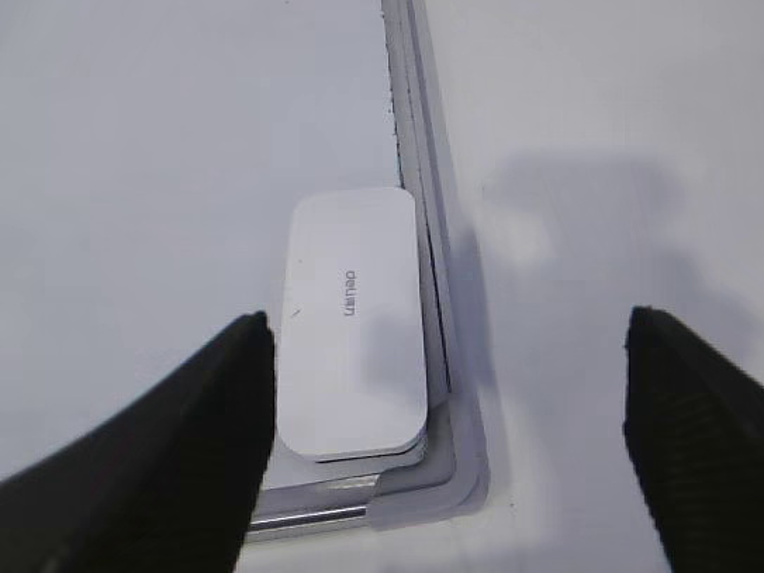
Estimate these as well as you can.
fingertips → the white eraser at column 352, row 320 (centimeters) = 18.2
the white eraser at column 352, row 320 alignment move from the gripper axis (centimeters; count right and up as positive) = -3.8, -9.3
